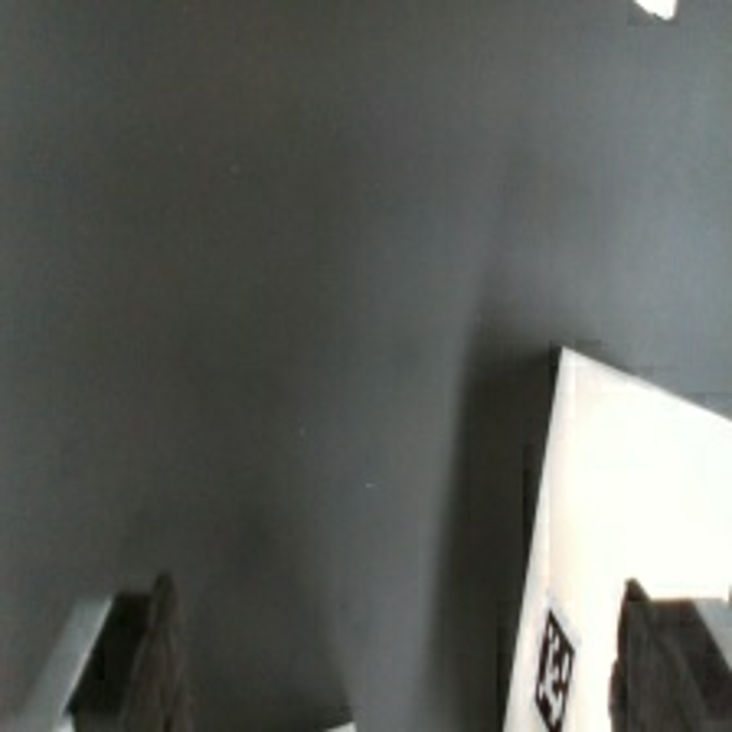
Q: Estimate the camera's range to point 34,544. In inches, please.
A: 7.5
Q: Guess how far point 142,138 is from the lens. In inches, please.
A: 7.2
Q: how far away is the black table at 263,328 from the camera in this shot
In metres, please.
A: 0.190
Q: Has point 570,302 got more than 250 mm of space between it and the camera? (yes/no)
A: No
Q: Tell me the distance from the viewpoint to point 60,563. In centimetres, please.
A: 19.2
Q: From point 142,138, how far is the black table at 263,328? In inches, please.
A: 2.2
